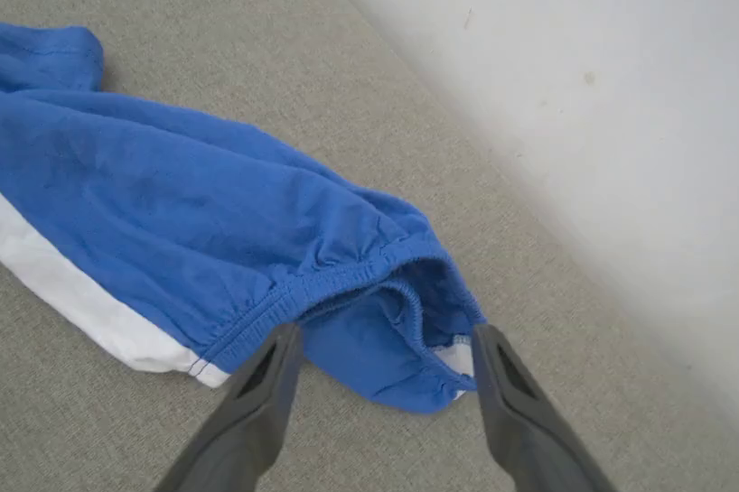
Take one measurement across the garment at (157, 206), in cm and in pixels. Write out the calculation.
Real size ~ 13.5 cm
Edge pixels: (88, 334), (207, 114)
Apparent size = sqrt((207 - 88)**2 + (334 - 114)**2) = 250 px
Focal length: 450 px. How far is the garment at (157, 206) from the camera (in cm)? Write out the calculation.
Distance = focal length * real size / apparent size = 450 * 13.5 / 250 = 24.3 cm
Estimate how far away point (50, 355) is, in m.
0.227
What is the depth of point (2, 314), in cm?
22.8
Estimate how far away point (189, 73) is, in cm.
30.7
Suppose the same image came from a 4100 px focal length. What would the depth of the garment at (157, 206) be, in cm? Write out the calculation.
Distance = focal length * real size / apparent size = 4100 * 13.5 / 250 = 221.4 cm
